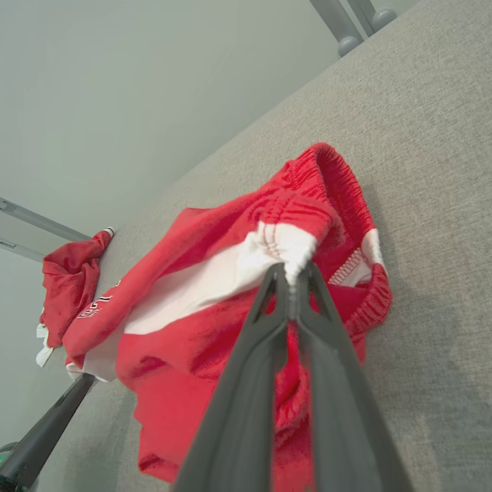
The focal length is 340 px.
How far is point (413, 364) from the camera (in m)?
0.152
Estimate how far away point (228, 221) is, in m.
0.130
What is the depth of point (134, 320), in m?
0.167
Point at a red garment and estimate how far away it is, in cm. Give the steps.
Position in the image: (70, 268)
Edge pixels: (48, 345), (80, 241)
Apparent size = sqrt((80 - 48)^2 + (345 - 241)^2) = 109 px
True size ≈ 15.8 cm
Distance = focal length * true size / apparent size = 340 * 15.8 / 109 = 49.3 cm
